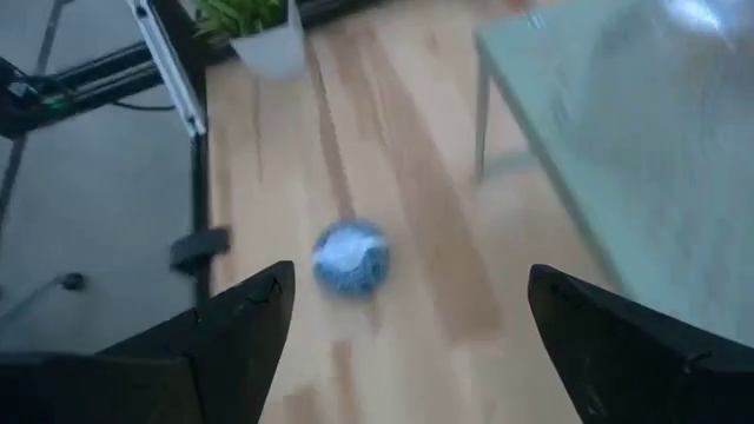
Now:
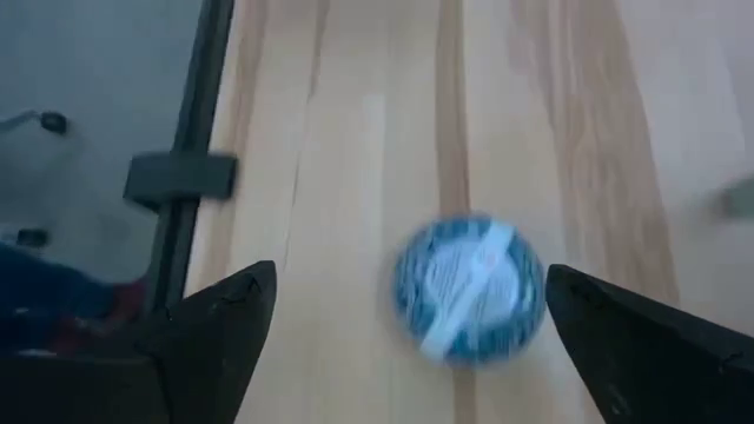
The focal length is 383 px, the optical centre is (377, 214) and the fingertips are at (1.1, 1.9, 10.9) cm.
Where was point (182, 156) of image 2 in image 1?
[197, 234]
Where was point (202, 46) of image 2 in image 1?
[195, 173]
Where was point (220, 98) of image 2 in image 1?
[212, 197]
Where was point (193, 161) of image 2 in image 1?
[204, 236]
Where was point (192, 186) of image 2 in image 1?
[206, 250]
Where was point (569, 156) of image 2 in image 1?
[398, 173]
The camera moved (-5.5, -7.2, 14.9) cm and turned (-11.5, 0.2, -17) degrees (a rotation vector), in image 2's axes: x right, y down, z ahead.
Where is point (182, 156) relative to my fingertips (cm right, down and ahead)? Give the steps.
Same point in image 1: (197, 234)
Lens distortion: small
Corrected for the turn = (197, 234) rotated by (11.5, -0.2, 17) degrees = (205, 102)
Disparity in y = 102 - 156 = -54 px
Pixels from centre = 102 - 214 = -112 px
Depth = (focal length * move down - pixels from centre * move ahead) / disparity = (383 * (-7.2) - (-112) * 14.9) / (-54) = (-2757.6 - (-1668.8)) / (-54) = -1088.8 / (-54) = 20.2 cm
Right of the camera = (x - centre x) * depth / focal length = (182 - 377) * 20.2 / 383 = -10.3 cm
Down from the camera = (y - centre y) * depth / focal length = (156 - 214) * 20.2 / 383 = -3.1 cm
From the fingertips = (right, down, depth) - fingertips = (-10.3, -3.1, 20.2) - (1.1, 1.9, 10.9) = (-11.4, -5.0, 9.3) cm
Would the fingertips close on that exact spot? no
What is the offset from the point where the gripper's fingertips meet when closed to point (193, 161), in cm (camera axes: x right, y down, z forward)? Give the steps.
Same point in image 1: (204, 236)
Lens distortion: small
Corrected for the turn = (204, 236) rotated by (11.5, -0.2, 17) degrees = (211, 106)
Disparity in y = 106 - 161 = -55 px
Pixels from centre = 106 - 214 = -108 px
Depth = (focal length * move down - pixels from centre * move ahead) / disparity = (383 * (-7.2) - (-108) * 14.9) / (-55) = (-2757.6 - (-1609.2)) / (-55) = -1148.4 / (-55) = 20.9 cm
Right of the camera = (x - centre x) * depth / focal length = (193 - 377) * 20.9 / 383 = -10.0 cm
Down from the camera = (y - centre y) * depth / focal length = (161 - 214) * 20.9 / 383 = -2.9 cm
From the fingertips = (right, down, depth) - fingertips = (-10.0, -2.9, 20.9) - (1.1, 1.9, 10.9) = (-11.1, -4.8, 10.0) cm
Would the fingertips close on that exact spot? no
